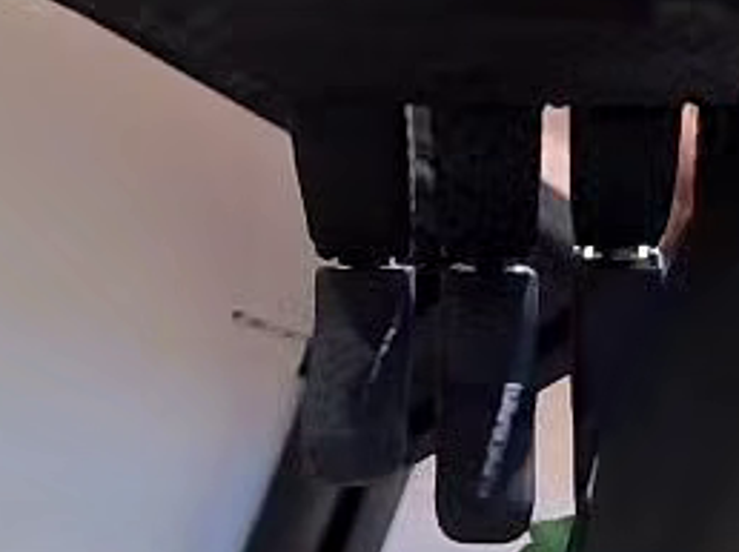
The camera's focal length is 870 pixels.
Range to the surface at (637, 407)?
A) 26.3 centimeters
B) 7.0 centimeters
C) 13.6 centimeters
B
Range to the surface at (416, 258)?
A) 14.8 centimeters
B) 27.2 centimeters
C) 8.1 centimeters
A
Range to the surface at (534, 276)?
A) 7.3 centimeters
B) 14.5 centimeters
B
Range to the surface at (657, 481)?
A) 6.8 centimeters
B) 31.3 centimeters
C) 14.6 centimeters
A
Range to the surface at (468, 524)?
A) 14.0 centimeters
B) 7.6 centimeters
A
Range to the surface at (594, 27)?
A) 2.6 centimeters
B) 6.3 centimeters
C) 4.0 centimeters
B
